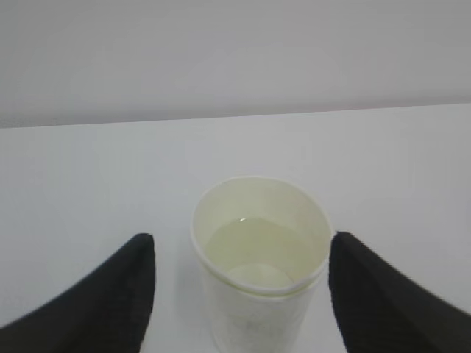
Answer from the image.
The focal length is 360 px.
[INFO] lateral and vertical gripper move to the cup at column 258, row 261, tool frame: right: 1cm, down: 6cm
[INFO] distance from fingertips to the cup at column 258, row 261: 11cm
